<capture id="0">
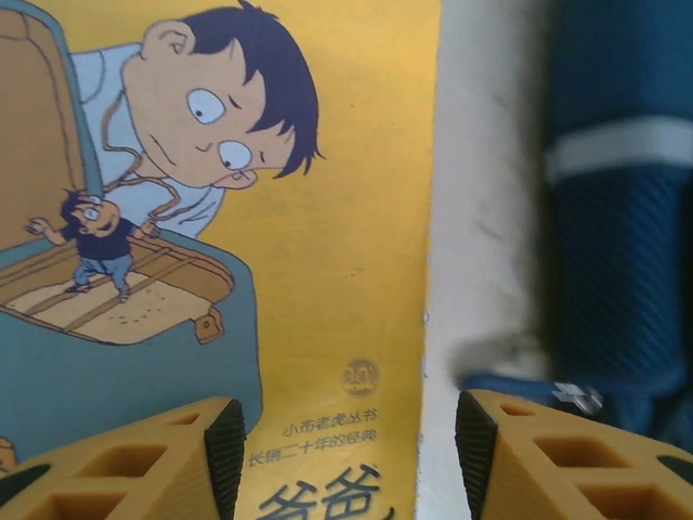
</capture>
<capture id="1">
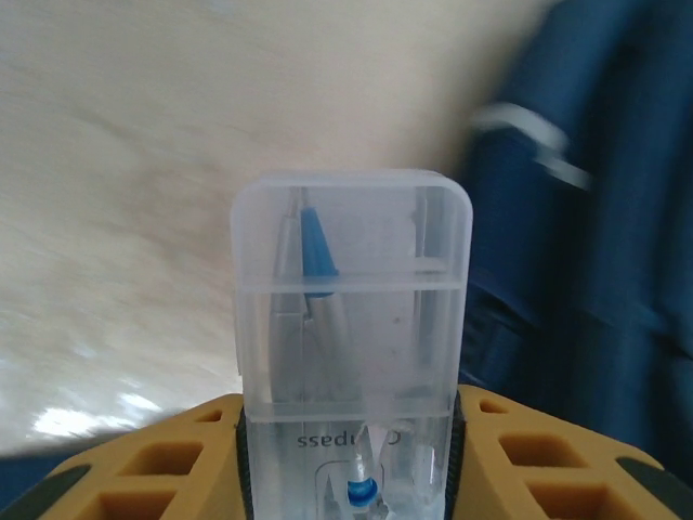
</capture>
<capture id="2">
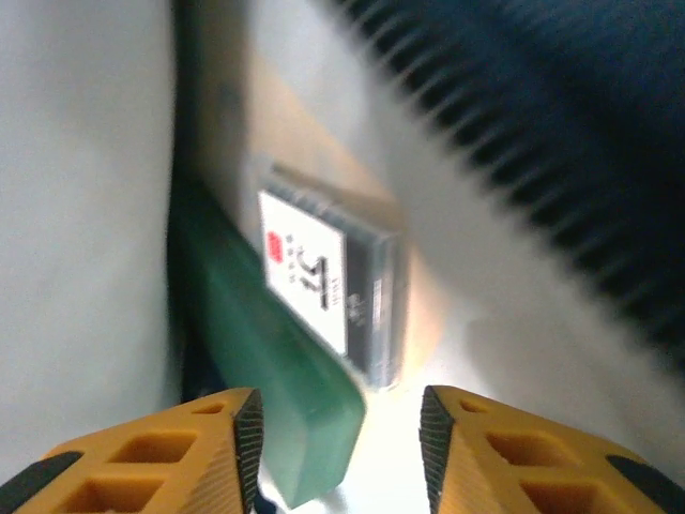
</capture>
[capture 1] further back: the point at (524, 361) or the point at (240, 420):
the point at (524, 361)
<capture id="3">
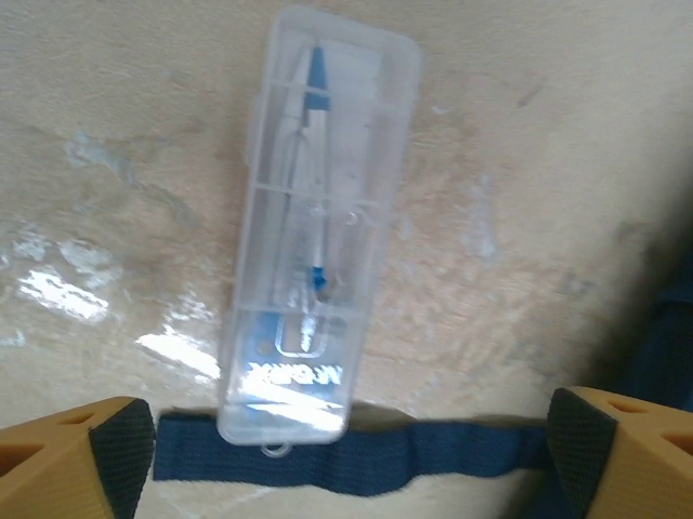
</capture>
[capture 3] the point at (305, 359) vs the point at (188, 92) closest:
the point at (188, 92)
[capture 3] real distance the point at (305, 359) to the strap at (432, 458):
7.1 cm
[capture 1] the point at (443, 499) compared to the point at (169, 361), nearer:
the point at (443, 499)
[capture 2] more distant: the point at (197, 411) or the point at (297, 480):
the point at (297, 480)
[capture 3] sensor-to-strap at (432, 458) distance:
17.0 cm
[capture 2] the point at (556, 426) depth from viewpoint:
7.1 cm
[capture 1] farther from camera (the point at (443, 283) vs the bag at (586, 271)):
the bag at (586, 271)
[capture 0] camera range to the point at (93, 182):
9.0 cm
